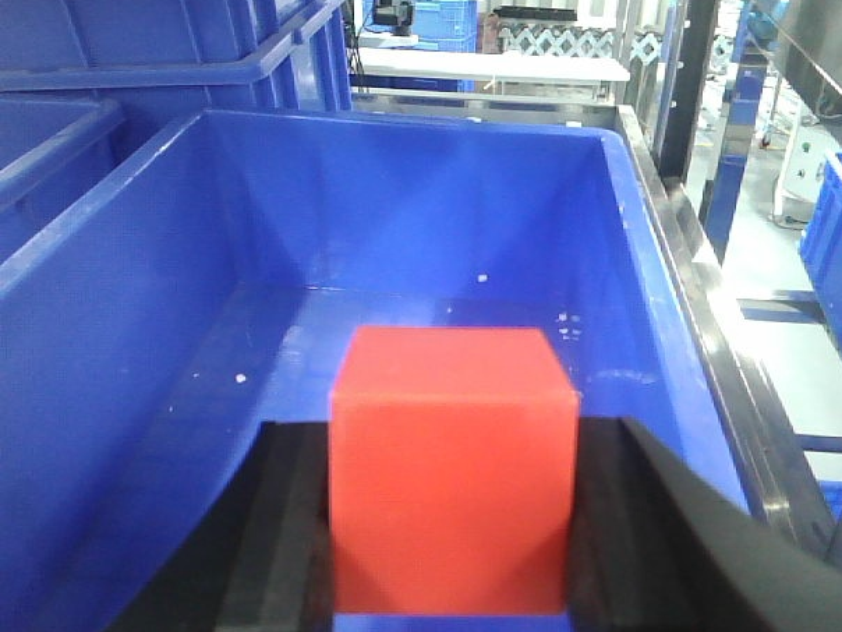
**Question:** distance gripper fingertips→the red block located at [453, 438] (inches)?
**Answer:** 1.1 in in a straight line.

